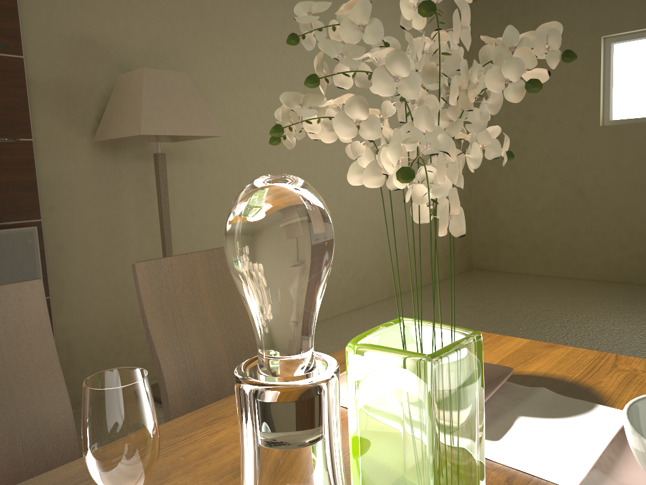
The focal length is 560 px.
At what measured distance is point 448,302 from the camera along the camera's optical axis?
5062 mm

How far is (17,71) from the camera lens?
9.04ft

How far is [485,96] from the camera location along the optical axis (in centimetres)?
619

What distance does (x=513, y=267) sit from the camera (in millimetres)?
6222

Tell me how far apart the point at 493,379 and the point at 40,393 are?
3.05 feet

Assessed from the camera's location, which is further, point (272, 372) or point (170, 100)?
point (170, 100)

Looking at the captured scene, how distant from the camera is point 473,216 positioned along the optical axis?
647 cm

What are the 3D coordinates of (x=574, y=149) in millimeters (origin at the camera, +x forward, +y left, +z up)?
(5640, -2534, 938)

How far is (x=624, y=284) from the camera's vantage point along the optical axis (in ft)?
17.8

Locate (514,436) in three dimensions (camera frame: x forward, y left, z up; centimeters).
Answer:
(88, -30, -30)

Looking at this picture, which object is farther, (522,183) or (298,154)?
(522,183)

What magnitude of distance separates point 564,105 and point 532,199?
1.01m

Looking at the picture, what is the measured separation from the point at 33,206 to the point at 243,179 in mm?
1430

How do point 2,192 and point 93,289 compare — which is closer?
point 2,192

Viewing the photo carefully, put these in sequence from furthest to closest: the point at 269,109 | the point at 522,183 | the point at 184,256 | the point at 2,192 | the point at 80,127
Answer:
the point at 522,183 > the point at 269,109 > the point at 80,127 > the point at 2,192 > the point at 184,256

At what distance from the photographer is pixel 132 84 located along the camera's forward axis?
9.43 ft

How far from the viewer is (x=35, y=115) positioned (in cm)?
287

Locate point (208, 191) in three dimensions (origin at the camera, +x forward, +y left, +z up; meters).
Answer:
(3.69, 0.76, 0.34)

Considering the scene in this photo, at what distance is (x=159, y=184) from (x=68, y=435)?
2.02 m

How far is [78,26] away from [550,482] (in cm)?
314

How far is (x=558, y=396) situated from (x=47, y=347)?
105 cm

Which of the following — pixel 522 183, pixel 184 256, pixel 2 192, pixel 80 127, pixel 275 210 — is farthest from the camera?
pixel 522 183

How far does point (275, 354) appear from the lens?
0.26 meters
